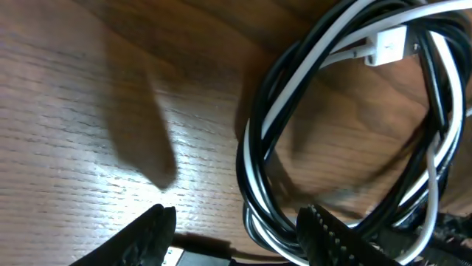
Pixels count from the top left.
Q: To line the hand up with the white plug @ [387, 41], how far left or right, and how far up or down? Reply in plain English.
A: Slide 2.3 inches right and 2.5 inches up.
Q: What's the camera's distance to the white plug @ [387, 41]? Reply in plain English.
A: Roughly 3.6 inches.
